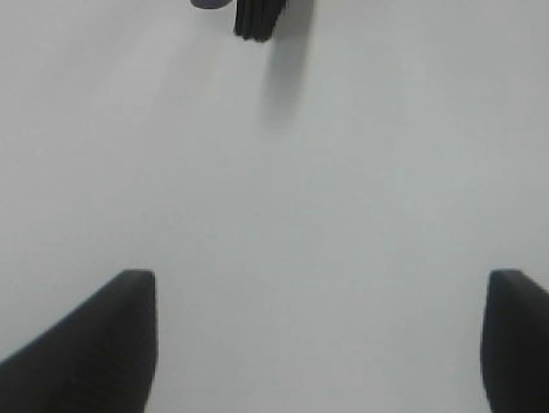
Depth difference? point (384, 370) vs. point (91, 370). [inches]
About 11.4 inches

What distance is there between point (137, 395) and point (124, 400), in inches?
About 0.3 inches

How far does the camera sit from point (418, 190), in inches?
About 18.1 inches

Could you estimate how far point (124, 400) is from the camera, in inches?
About 4.1 inches

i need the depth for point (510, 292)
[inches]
About 4.2 inches

